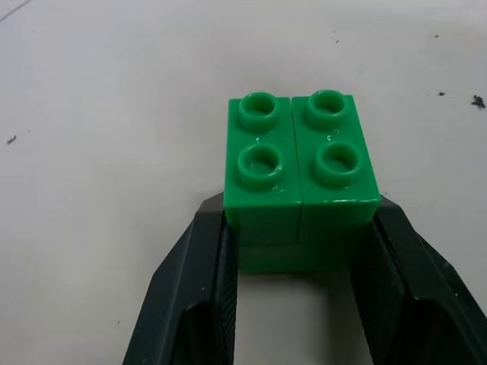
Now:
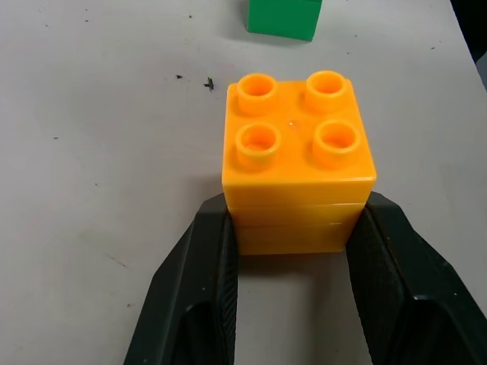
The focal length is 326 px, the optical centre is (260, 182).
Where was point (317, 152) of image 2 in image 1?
moved
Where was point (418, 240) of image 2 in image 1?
on the gripper
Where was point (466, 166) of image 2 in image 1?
out of view
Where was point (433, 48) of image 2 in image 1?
out of view
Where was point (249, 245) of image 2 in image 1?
on the gripper
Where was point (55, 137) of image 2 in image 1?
hidden
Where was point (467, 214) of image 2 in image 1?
out of view
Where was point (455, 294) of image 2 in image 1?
on the gripper
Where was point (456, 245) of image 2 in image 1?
out of view
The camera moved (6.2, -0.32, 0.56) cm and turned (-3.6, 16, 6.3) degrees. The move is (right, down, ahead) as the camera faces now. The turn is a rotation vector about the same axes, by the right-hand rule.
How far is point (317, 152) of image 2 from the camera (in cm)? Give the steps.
Same point in image 1: it moved, so can't triangulate
Estimated depth ~ 7.2 cm
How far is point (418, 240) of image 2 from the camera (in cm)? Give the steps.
Same point in image 1: it moves with the camera, so can't triangulate
Estimated depth ~ 6.8 cm
